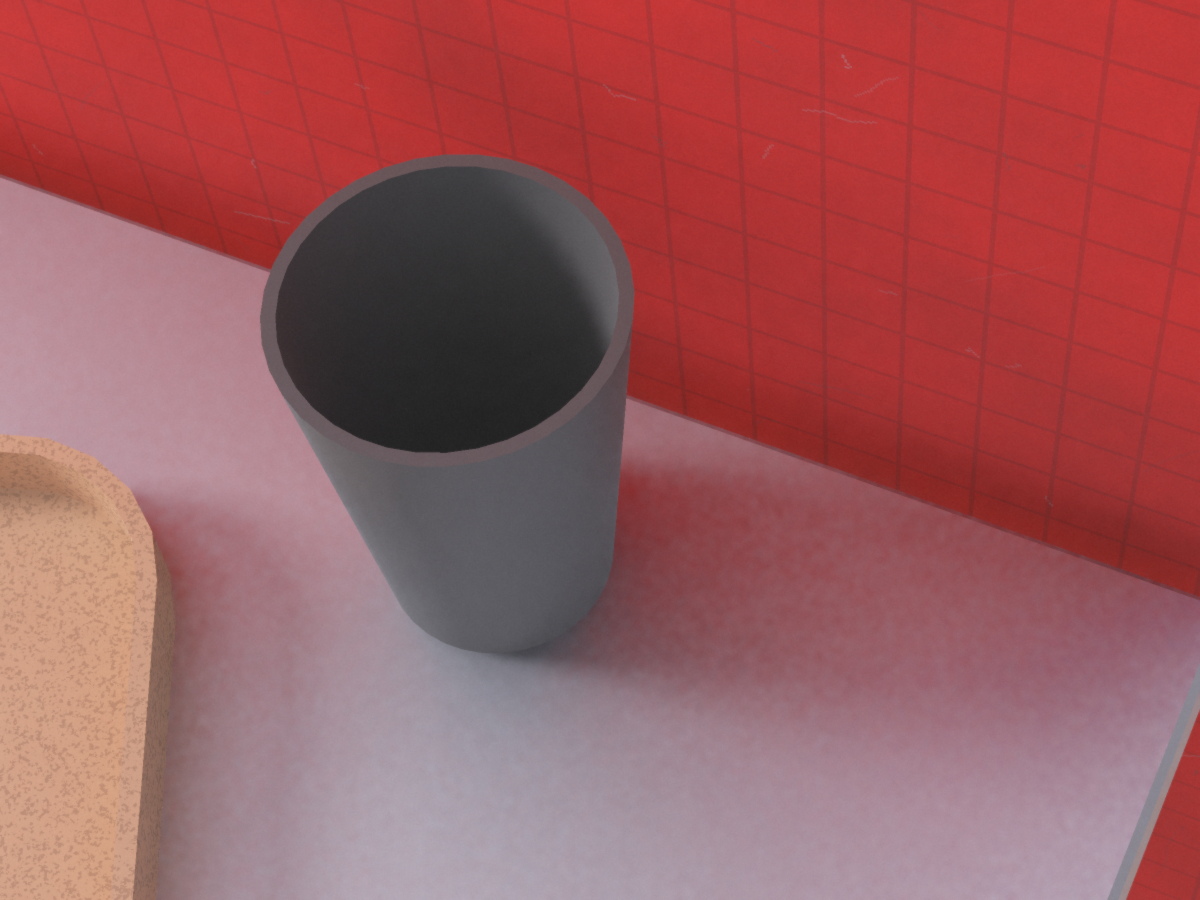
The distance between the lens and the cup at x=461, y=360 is 60 cm.
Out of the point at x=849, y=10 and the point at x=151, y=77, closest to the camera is the point at x=849, y=10.
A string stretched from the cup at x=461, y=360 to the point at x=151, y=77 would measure 11 cm.
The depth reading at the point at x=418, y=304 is 58 cm.
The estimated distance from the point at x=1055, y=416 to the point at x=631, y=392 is 12 cm.
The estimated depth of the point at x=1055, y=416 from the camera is 60 cm.
